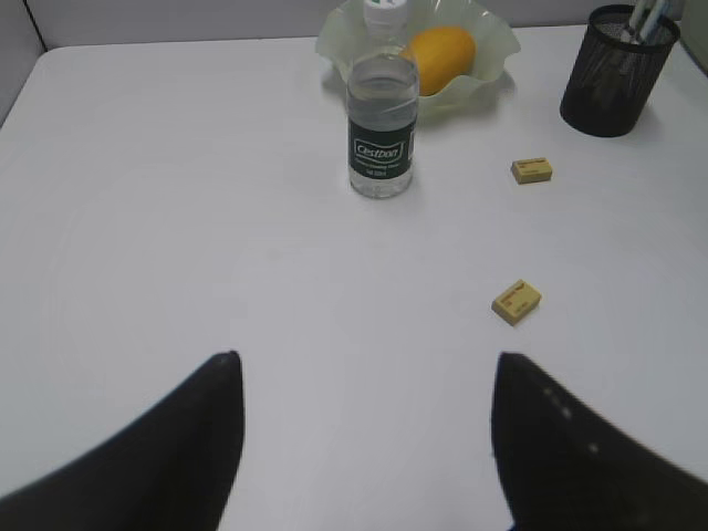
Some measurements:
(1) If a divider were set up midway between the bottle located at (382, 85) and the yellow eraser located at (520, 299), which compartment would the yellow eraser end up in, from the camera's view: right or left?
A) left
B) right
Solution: B) right
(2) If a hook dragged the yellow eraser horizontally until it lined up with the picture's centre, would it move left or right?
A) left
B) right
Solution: A) left
